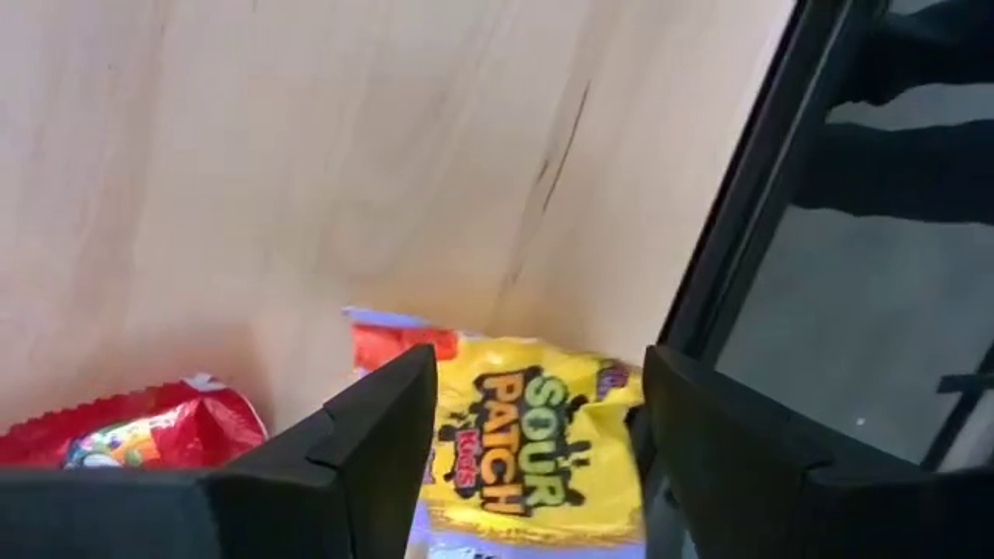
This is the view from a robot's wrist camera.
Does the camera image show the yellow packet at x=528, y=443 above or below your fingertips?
Below

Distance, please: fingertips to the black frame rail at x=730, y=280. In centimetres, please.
8.0 cm

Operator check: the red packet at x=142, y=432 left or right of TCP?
Left

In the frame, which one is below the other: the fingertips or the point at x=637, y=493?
The point at x=637, y=493

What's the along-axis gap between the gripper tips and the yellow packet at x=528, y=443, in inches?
0.8 in

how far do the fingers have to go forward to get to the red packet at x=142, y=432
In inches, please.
0.2 in

